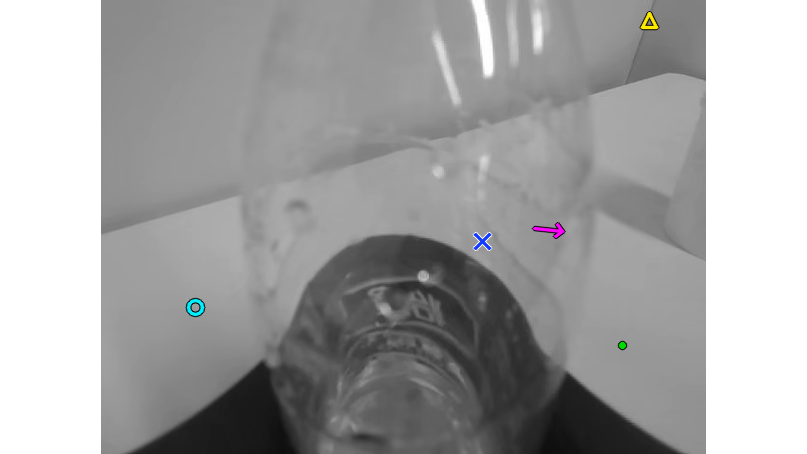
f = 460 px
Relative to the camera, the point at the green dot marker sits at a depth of 21cm.
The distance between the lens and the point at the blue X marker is 27cm.
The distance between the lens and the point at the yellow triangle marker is 67cm.
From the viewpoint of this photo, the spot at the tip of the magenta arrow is 29cm away.
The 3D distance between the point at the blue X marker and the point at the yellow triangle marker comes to 57cm.
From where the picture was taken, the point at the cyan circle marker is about 20cm away.
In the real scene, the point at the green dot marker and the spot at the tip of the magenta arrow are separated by 9cm, point to point.
